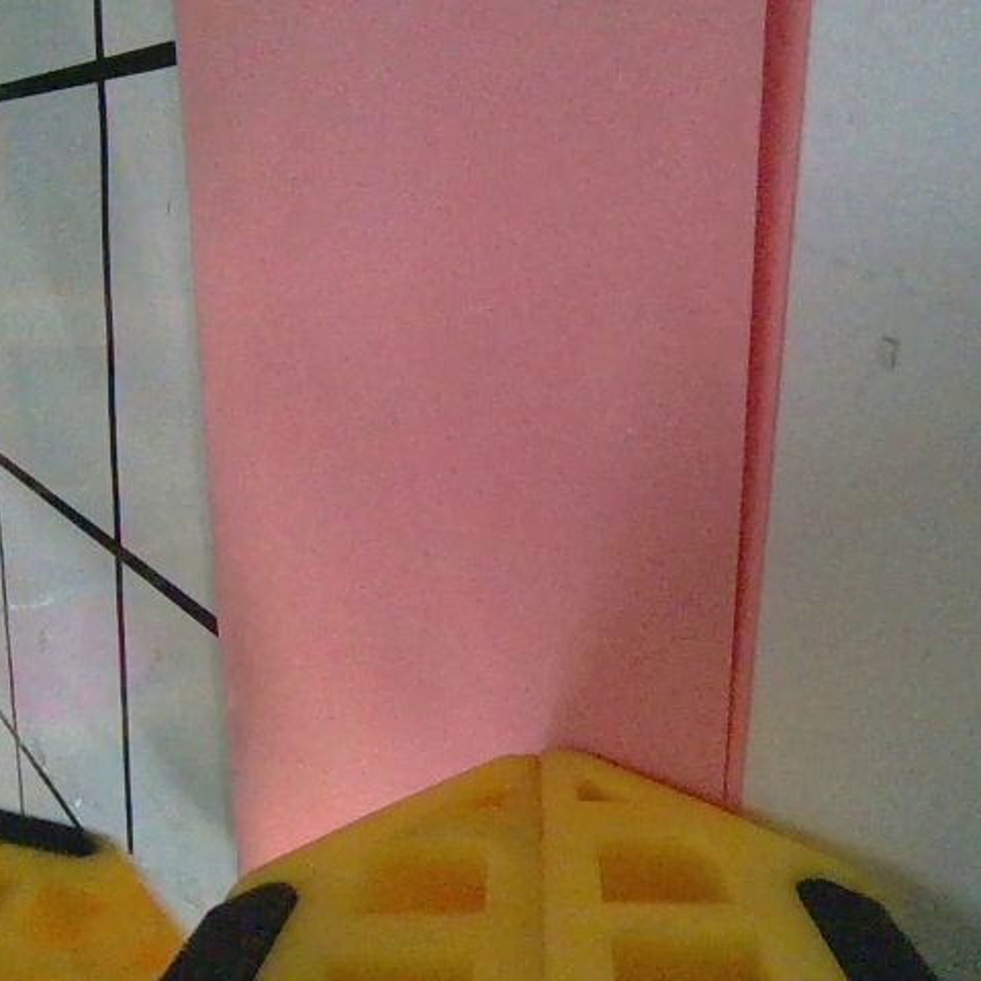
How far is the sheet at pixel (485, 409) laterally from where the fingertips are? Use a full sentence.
Measured left/right from the fingertips, the sheet at pixel (485, 409) sits 0.6 cm to the left.
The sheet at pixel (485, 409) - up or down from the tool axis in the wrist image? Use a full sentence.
To face the sheet at pixel (485, 409) head-on, the arm should shift in its camera frame up.
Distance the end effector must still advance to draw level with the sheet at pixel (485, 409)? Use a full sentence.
The gripper's remaining advance to be level with the sheet at pixel (485, 409) is 0.9 cm.
